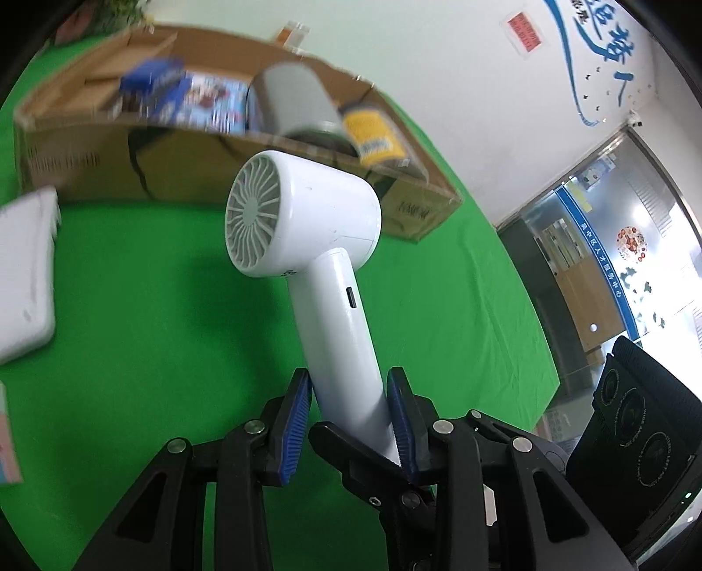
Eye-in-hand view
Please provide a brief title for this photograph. Robotic Gripper at Work Over a Tabletop
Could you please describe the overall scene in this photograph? A black gripper holds a white handheld device with a round, vented head above a green surface. Behind it is an open cardboard box containing several items, including a grey cylindrical object. In the background are a white wall with blue lettering and a glass door or window.
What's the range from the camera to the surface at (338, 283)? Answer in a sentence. The camera is 0.109 m from the surface at (338, 283).
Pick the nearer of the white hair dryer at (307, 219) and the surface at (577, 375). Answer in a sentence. It looks like the white hair dryer at (307, 219) is nearer.
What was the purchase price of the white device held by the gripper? The photograph does not reveal its price.
